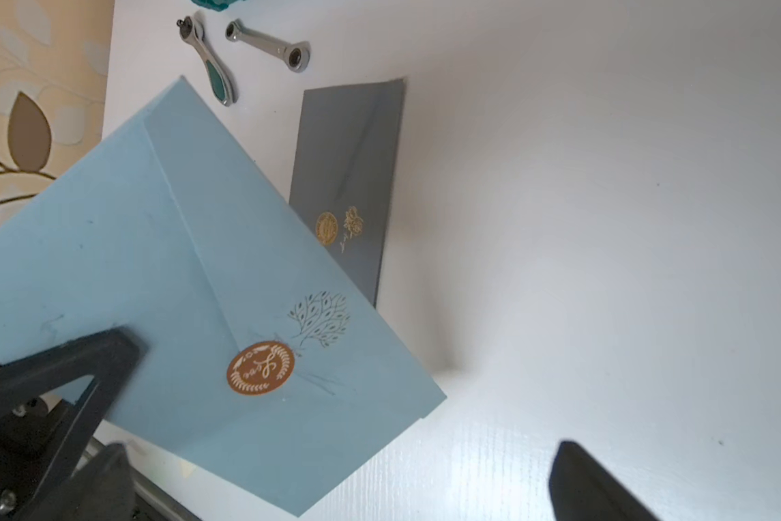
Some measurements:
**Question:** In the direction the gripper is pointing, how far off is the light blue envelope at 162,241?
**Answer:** Roughly 0.080 metres.

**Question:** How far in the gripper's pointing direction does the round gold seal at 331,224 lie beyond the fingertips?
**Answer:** Roughly 0.262 metres.

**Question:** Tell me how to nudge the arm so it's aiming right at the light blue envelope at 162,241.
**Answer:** Left: 0.063 metres, up: 0.006 metres.

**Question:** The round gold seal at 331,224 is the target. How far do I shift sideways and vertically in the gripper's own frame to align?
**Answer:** Left: 0.005 metres, down: 0.084 metres.

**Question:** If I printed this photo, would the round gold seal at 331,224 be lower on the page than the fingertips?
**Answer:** No.

